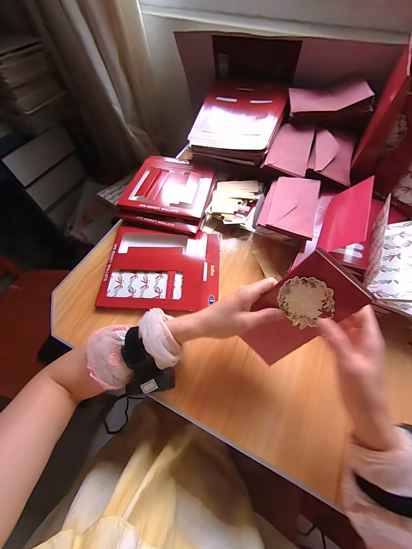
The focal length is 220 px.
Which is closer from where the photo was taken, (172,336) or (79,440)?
(172,336)

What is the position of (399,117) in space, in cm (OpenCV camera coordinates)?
(38.4, -31.2, 43.8)

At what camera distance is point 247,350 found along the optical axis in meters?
0.387

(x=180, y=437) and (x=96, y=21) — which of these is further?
(x=96, y=21)

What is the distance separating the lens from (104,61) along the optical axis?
0.683 m

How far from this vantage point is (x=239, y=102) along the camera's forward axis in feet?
1.997

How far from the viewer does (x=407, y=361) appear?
1.224 ft

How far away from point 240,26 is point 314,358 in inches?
36.62

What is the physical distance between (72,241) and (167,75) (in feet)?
2.860

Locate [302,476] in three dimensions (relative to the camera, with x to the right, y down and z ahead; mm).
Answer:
(133, 280, 305)

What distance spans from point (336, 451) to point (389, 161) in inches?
22.03

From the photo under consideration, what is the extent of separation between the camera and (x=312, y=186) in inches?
19.47

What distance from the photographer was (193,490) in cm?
38.0

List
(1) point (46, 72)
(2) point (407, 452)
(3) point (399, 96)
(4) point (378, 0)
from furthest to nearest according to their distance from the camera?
(1) point (46, 72), (4) point (378, 0), (3) point (399, 96), (2) point (407, 452)

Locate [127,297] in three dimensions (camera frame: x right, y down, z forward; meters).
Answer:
(-0.151, 0.045, 0.426)

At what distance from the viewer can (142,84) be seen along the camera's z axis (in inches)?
30.11

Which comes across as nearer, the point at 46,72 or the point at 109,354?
the point at 109,354

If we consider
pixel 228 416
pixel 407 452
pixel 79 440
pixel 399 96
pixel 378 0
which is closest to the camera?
pixel 407 452

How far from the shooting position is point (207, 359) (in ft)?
1.247

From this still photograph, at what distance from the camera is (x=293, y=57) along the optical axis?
0.570 metres

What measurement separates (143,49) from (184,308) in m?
0.823

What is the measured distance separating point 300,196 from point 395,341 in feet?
1.062

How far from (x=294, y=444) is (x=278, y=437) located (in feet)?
0.076
